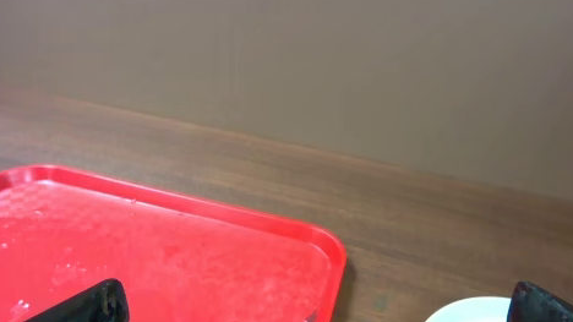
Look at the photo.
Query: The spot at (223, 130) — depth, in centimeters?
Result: Approx. 69.1 centimeters
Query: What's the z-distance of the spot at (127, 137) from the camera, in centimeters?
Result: Approx. 63.4 centimeters
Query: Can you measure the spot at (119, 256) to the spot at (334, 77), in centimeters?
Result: Approx. 37.7 centimeters
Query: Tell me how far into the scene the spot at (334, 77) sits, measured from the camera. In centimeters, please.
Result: Approx. 59.3 centimeters
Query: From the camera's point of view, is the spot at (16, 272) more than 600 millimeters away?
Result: No
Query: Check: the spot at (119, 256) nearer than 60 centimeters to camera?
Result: Yes
